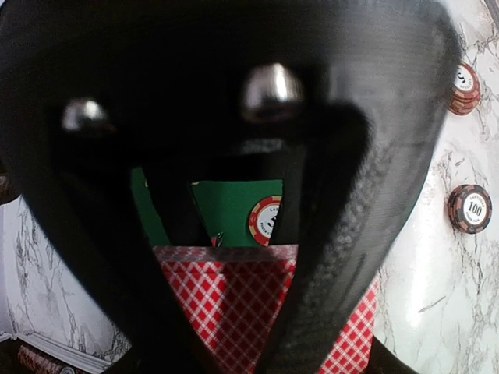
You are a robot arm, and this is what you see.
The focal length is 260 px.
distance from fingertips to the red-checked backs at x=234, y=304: 3.8 centimeters.
